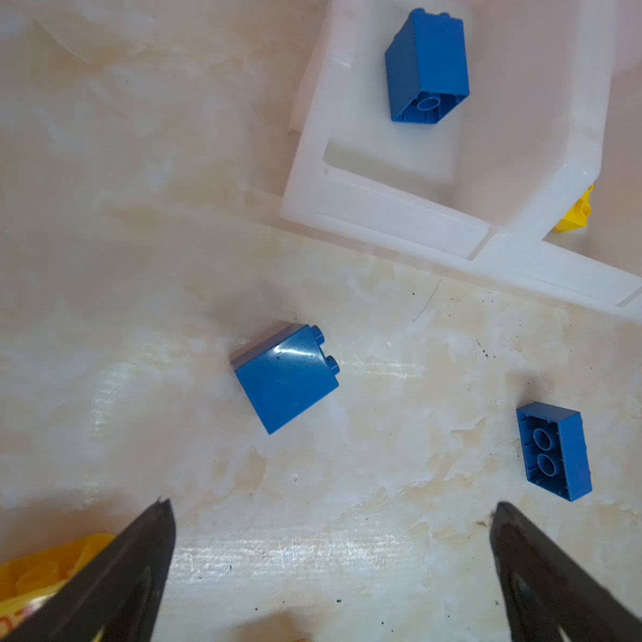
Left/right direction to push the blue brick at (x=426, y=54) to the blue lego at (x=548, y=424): right.
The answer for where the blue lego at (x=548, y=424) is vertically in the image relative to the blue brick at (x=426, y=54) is down.
